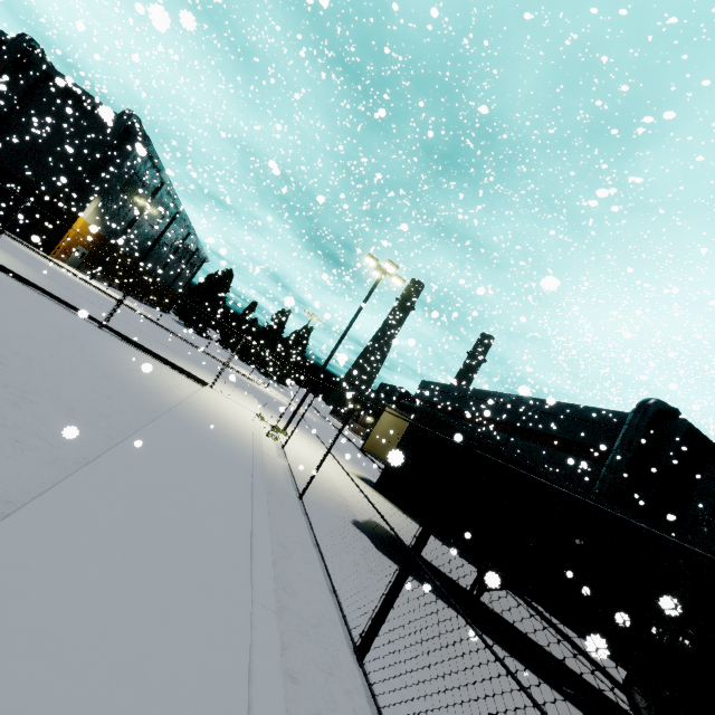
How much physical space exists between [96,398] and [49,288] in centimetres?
1336

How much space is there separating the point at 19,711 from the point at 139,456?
424 cm

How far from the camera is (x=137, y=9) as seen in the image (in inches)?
236

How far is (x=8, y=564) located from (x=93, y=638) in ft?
3.04

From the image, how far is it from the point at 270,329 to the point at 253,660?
71.2 m

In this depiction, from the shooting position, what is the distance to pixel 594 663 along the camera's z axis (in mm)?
10656

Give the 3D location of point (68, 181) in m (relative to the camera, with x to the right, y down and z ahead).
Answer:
(-27.57, -16.80, 34.12)

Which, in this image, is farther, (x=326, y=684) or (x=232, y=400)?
(x=232, y=400)

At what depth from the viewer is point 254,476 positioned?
8.26 meters

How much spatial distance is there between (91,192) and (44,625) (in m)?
45.4

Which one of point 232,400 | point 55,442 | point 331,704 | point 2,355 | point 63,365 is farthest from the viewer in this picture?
point 232,400

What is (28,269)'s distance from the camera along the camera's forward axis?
1861 cm

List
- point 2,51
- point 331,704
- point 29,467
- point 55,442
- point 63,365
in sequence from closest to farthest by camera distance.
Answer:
point 331,704 < point 29,467 < point 55,442 < point 63,365 < point 2,51

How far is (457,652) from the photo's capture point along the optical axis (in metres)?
6.55

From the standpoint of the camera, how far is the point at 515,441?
2753 cm

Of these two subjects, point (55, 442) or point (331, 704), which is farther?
point (55, 442)

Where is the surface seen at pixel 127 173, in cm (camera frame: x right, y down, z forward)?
(-2529, -2024, 3938)

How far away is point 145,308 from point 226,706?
5464 centimetres

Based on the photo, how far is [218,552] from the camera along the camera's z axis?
464 cm

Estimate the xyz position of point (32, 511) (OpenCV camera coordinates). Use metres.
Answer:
(-3.16, 1.50, 3.48)

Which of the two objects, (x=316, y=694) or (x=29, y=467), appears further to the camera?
(x=29, y=467)

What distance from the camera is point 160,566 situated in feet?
12.4

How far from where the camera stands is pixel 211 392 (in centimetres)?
1575
